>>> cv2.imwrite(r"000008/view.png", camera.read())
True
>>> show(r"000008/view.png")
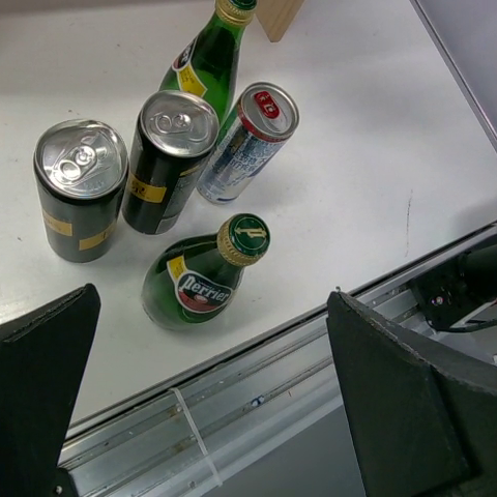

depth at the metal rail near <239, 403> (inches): 14.9
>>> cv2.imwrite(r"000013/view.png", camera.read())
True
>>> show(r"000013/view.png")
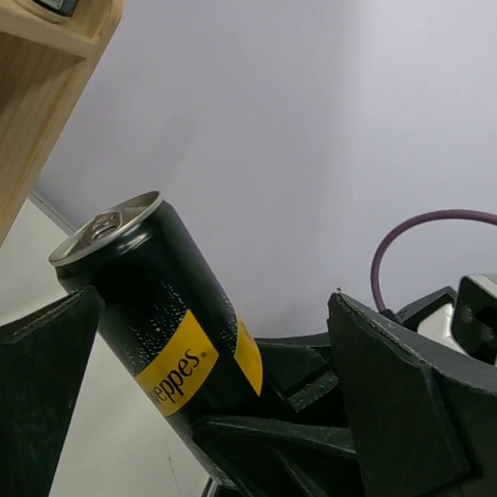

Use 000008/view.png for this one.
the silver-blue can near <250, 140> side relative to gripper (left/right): right
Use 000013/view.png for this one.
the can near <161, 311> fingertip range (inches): 0.9
